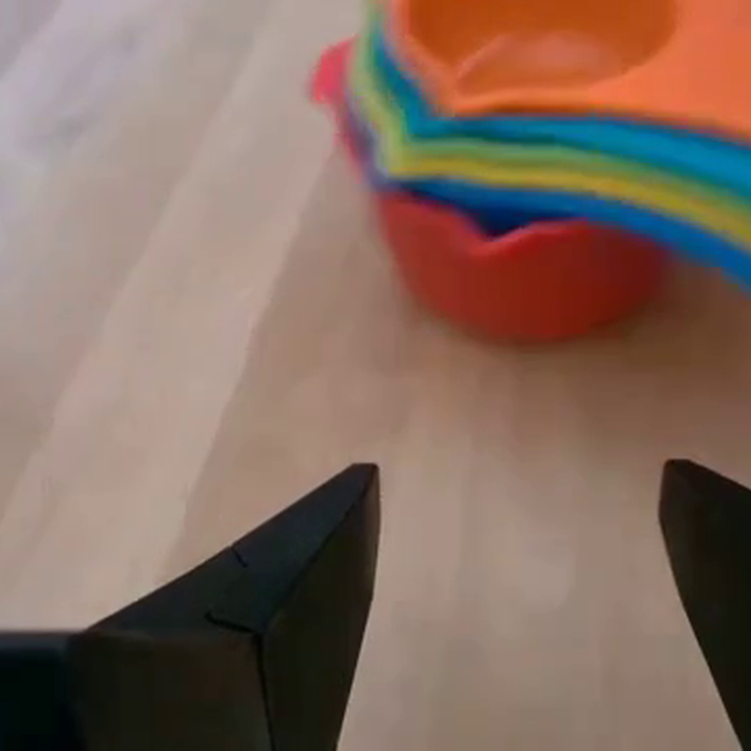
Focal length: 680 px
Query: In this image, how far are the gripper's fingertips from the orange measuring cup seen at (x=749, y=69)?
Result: Approximately 8.5 cm.
